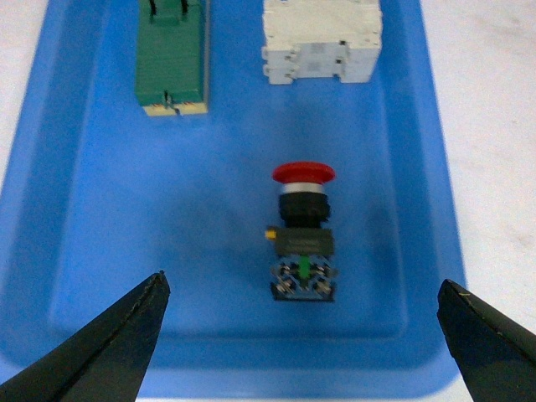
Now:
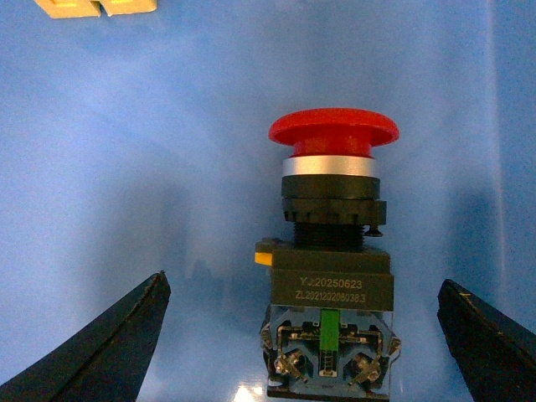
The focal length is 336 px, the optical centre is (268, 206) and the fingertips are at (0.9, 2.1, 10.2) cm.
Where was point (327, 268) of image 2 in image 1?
[302, 236]
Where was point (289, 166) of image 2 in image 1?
[282, 189]
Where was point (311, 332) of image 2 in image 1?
[295, 268]
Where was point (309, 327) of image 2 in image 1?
[294, 265]
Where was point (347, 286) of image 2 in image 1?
[312, 244]
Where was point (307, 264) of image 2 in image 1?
[292, 235]
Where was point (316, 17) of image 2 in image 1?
[295, 115]
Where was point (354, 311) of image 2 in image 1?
[315, 256]
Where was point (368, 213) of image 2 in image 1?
[321, 210]
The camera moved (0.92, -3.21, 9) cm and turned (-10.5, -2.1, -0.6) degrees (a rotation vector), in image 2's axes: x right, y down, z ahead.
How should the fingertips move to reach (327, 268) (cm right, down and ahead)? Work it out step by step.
Same point in image 1: (302, 236)
Lens distortion: small
Without the rotation = (302, 236) rotated by (10.5, 2.1, 0.6) degrees = (315, 175)
Parallax in y = 175 - 268 = -93 px
Pixels from centre = 175 - 206 = -31 px
Depth = (focal length * move down - pixels from centre * move ahead) / parallax = (336 * (-3.21) - (-31) * 9) / (-93) = (-1078.56 - (-279)) / (-93) = -799.56 / (-93) = 8.6 cm
Right of the camera = (x - centre x) * depth / focal length = (327 - 268) * 8.6 / 336 = 1.5 cm
Down from the camera = (y - centre y) * depth / focal length = (268 - 206) * 8.6 / 336 = 1.6 cm
From the fingertips = (right, down, depth) - fingertips = (1.5, 1.6, 8.6) - (0.9, 2.1, 10.2) = (0.6, -0.5, -1.6) cm
Between the fingers? maybe
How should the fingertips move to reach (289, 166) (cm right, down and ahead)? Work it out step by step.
Same point in image 1: (282, 189)
Lens distortion: small
Without the rotation = (282, 189) rotated by (10.5, 2.1, 0.6) degrees = (295, 126)
Parallax in y = 126 - 166 = -40 px
Pixels from centre = 126 - 206 = -80 px
Depth = (focal length * move down - pixels from centre * move ahead) / parallax = (336 * (-3.21) - (-80) * 9) / (-40) = (-1078.56 - (-720)) / (-40) = -358.56 / (-40) = 9.0 cm
Right of the camera = (x - centre x) * depth / focal length = (289 - 268) * 9.0 / 336 = 0.6 cm
Down from the camera = (y - centre y) * depth / focal length = (166 - 206) * 9.0 / 336 = -1.1 cm
From the fingertips = (right, down, depth) - fingertips = (0.6, -1.1, 9.0) - (0.9, 2.1, 10.2) = (-0.3, -3.2, -1.2) cm
Between the fingers? no
